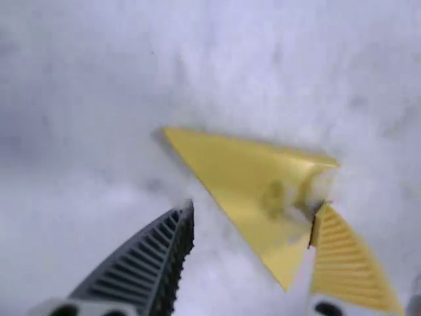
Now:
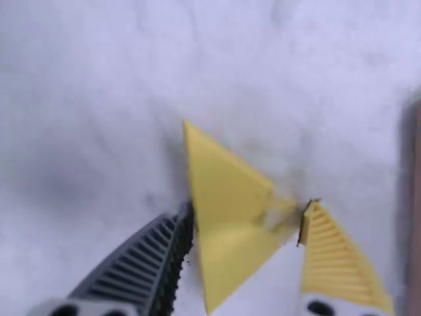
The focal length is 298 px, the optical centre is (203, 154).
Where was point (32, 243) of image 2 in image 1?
[75, 157]
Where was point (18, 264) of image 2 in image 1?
[47, 177]
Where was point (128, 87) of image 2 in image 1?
[265, 11]
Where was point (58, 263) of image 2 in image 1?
[95, 187]
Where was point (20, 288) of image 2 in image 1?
[35, 205]
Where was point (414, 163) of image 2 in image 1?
out of view
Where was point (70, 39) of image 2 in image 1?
out of view
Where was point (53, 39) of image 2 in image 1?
out of view
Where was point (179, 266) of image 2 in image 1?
on the gripper
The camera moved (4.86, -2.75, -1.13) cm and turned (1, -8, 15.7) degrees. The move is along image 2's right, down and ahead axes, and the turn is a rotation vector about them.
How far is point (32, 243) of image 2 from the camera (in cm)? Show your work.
Same point in image 1: (75, 157)
Lens distortion: small
With the camera's turn undone = (75, 157) rotated by (-1, 8, -15.7) degrees = (127, 189)
Shift in x = 127 - 32 = 95 px
Pixels from centre = 127 - 203 = -76 px
Depth = (focal length * move right - pixels from centre * move ahead) / shift = (298 * 4.86 - (-76) * (-1.13)) / 95 = (1448.28 - 85.88) / 95 = 1362.4 / 95 = 14.3 cm
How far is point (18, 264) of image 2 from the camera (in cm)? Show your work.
Same point in image 1: (47, 177)
Lens distortion: small
With the camera's turn undone = (47, 177) rotated by (-1, 8, -15.7) degrees = (108, 214)
Shift in x = 108 - 18 = 90 px
Pixels from centre = 108 - 203 = -95 px
Depth = (focal length * move right - pixels from centre * move ahead) / shift = (298 * 4.86 - (-95) * (-1.13)) / 90 = (1448.28 - 107.35) / 90 = 1340.93 / 90 = 14.9 cm
